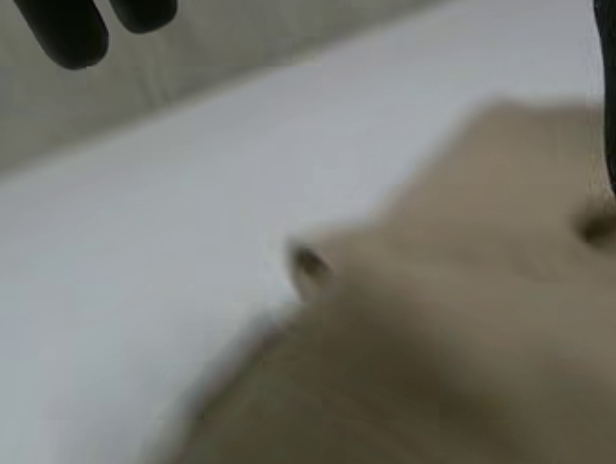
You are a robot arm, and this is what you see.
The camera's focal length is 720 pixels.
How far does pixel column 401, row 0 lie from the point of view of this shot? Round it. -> I'd estimate 0.79 m.
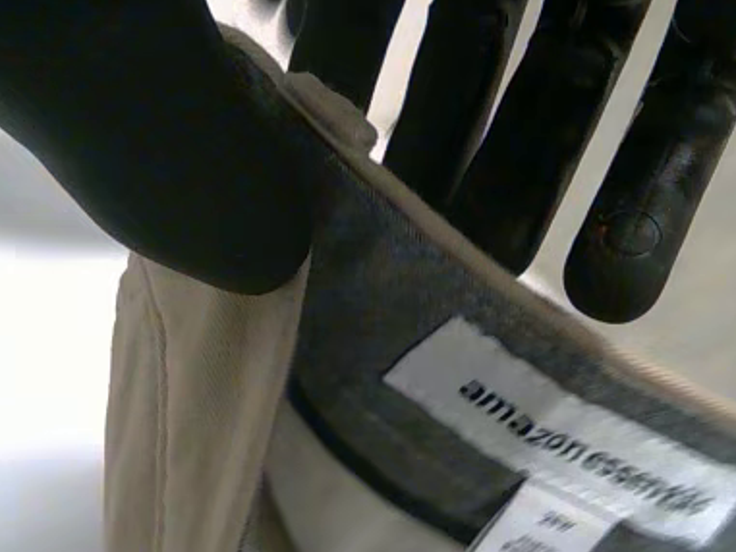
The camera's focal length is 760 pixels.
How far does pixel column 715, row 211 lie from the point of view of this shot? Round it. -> I'd estimate 0.67 m.
